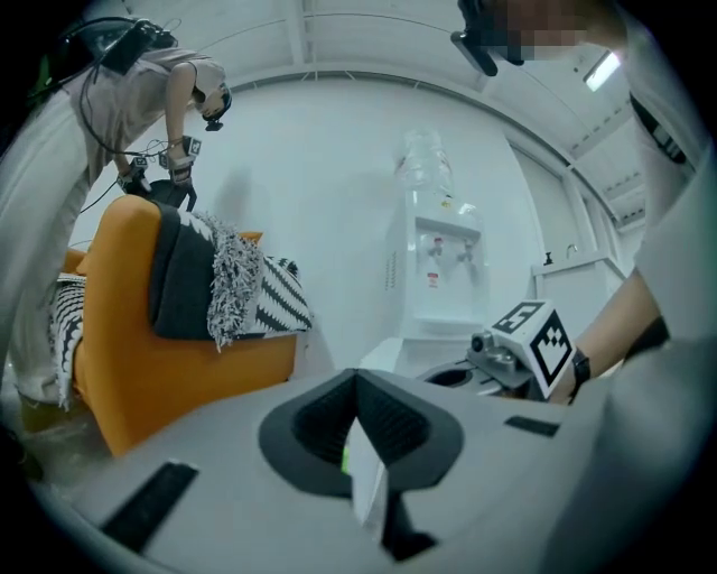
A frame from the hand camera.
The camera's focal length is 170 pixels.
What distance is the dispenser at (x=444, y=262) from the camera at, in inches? About 19.2 inches
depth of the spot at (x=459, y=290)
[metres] About 0.477 metres
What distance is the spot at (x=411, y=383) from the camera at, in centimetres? About 8.6 centimetres
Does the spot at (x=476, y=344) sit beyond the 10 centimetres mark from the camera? Yes
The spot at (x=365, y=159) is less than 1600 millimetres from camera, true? Yes
